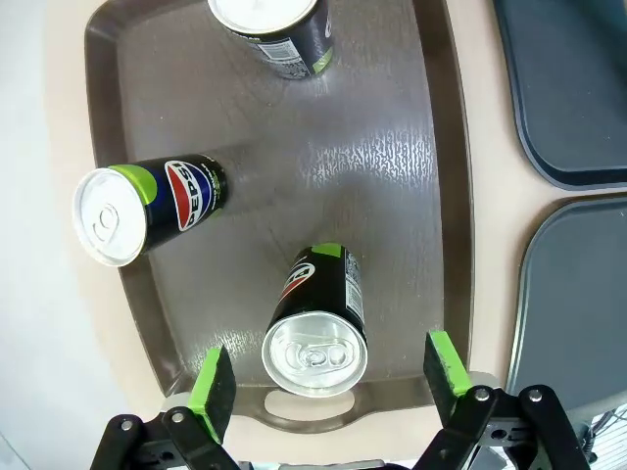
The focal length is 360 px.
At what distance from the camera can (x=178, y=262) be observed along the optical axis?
0.29 metres

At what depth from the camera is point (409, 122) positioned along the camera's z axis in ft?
0.80

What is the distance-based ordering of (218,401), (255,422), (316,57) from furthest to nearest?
(255,422)
(316,57)
(218,401)

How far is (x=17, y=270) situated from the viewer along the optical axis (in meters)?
0.33

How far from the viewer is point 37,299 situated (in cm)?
33.4

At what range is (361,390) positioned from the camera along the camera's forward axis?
0.30m

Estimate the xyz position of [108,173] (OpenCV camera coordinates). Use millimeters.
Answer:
(-101, -33, 153)

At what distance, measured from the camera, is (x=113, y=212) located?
159 mm

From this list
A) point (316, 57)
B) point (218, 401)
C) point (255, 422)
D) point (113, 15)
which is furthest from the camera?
point (255, 422)

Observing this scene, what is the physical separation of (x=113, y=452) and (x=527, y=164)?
304 mm

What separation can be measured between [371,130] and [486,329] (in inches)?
7.74

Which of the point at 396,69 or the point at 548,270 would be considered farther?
the point at 548,270

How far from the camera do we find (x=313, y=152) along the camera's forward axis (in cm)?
25.5

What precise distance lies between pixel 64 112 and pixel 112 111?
7.2 centimetres

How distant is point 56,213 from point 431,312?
37.3 centimetres

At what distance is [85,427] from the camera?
15.70 inches

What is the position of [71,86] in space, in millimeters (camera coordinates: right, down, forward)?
(-230, -145, 259)

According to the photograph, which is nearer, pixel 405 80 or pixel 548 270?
pixel 405 80

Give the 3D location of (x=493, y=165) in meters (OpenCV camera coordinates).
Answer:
(0.138, -0.057, 0.245)

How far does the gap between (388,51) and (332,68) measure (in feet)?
0.14

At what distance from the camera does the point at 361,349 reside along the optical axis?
161 millimetres

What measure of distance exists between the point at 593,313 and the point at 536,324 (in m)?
0.07

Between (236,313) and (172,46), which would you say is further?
(236,313)
